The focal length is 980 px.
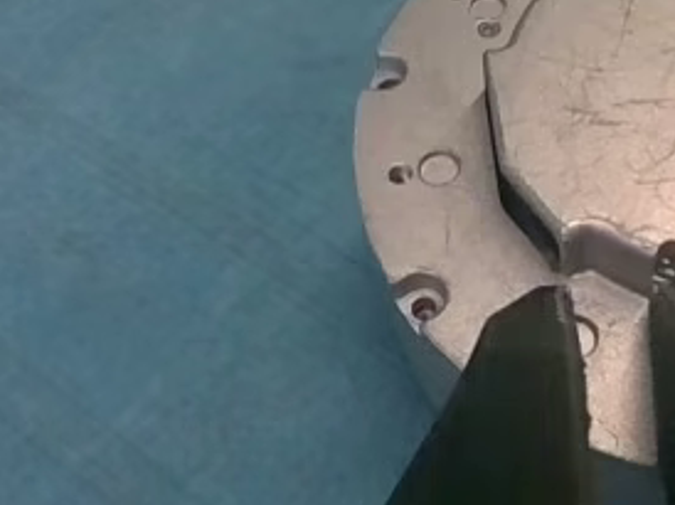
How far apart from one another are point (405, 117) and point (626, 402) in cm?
4.9

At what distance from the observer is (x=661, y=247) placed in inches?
4.00

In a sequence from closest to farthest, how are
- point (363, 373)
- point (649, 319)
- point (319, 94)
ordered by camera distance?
point (649, 319) → point (363, 373) → point (319, 94)

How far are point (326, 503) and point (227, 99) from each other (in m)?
0.09

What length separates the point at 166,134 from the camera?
191mm

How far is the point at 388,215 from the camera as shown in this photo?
0.12m

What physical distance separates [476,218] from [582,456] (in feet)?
0.17

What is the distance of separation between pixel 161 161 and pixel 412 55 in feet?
0.23

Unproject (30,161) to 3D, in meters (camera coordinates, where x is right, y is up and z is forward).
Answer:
(-0.057, 0.017, 0.193)

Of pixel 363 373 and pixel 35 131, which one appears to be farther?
pixel 35 131

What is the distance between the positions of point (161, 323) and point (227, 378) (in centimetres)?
1.6

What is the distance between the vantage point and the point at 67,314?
0.557ft

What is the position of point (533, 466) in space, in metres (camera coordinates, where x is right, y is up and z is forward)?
(0.014, -0.015, 0.069)

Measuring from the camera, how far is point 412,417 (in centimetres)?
14.5

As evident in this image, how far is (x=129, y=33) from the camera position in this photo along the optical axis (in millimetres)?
211

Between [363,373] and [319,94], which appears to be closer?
[363,373]

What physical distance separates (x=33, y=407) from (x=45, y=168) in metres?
0.05

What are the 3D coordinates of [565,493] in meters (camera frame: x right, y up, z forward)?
(0.016, -0.017, 0.066)

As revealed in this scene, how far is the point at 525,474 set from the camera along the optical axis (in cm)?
6.8

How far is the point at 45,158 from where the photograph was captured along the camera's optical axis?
0.19 meters

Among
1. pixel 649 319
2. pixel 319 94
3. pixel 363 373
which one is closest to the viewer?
pixel 649 319

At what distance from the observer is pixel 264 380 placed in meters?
0.15
